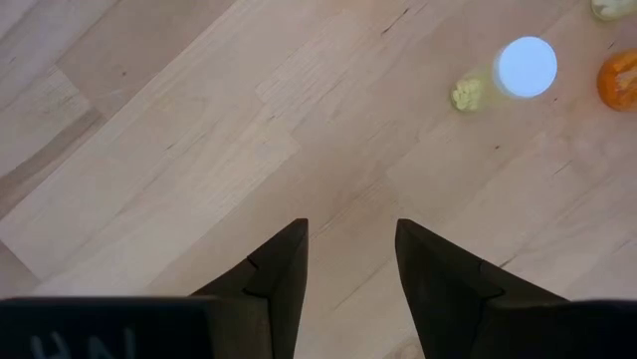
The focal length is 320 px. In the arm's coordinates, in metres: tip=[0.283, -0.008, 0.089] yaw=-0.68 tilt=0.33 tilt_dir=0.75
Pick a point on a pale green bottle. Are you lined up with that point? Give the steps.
Pale green bottle: pixel (518, 72)
Where the gripper would land: (330, 209)
Offset right in the image: about 0.079 m
Offset up in the image: about 0.068 m
Image right, in the arm's axes = (cos(yaw), sin(yaw)) = (cos(-0.68), sin(-0.68)) = (0.778, -0.629)
Image up, in the arm's axes = (-sin(yaw), cos(yaw)) = (0.629, 0.778)
Move = offset right * image right + offset up * image up = 0.079 * (0.778, -0.629) + 0.068 * (0.629, 0.778) = (0.104, 0.003) m
Target = tip + move = (0.283, -0.008) + (0.104, 0.003) = (0.387, -0.005) m
Distance to move = sqrt(0.104^2 + 0.003^2) = 0.104 m
Lined up (within 0.02 m)? 0.104 >= 0.02, so no
